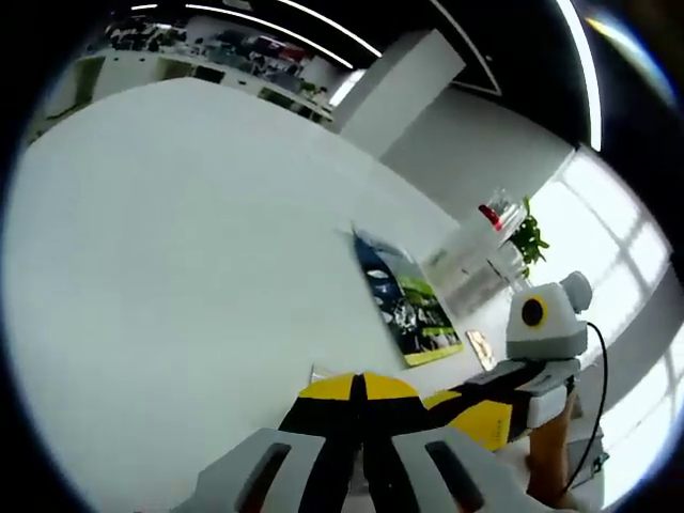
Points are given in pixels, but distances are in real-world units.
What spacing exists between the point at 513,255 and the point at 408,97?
109.64 inches

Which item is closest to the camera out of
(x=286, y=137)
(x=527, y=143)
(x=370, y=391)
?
(x=370, y=391)

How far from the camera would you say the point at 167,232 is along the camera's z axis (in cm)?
10.3

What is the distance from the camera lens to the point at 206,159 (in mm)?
174

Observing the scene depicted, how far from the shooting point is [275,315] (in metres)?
0.121

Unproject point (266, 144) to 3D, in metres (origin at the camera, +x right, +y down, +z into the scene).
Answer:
(-0.133, -0.193, 0.292)

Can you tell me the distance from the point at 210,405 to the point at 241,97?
29.33 inches

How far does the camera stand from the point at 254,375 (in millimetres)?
91

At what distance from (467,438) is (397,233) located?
1.071 feet

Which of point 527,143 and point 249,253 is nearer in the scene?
point 249,253

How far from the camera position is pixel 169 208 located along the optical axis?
113 mm

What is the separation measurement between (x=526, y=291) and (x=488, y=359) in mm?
158

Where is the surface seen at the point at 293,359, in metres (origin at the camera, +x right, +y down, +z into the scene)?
(-0.031, 0.047, 0.110)

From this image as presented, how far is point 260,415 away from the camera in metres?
0.079

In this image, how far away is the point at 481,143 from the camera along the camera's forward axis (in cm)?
224.4

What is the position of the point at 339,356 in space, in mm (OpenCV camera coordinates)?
(-8, 52, 130)

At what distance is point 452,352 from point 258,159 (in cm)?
31.6

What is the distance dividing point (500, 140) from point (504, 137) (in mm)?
85

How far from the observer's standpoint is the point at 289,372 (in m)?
0.103

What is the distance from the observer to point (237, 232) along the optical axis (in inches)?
5.68

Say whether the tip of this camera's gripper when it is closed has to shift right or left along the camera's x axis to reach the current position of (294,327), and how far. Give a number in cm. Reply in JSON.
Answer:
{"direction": "left", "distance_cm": 3.1}

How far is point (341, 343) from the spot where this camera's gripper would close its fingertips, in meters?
0.015

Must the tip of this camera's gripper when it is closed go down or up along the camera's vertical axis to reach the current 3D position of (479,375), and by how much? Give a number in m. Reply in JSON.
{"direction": "down", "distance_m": 0.040}

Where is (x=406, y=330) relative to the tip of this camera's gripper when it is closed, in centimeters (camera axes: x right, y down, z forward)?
(4.8, 0.1, 6.1)

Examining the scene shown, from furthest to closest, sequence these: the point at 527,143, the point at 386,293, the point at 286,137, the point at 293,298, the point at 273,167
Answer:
1. the point at 527,143
2. the point at 286,137
3. the point at 273,167
4. the point at 386,293
5. the point at 293,298

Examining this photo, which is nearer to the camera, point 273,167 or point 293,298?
point 293,298
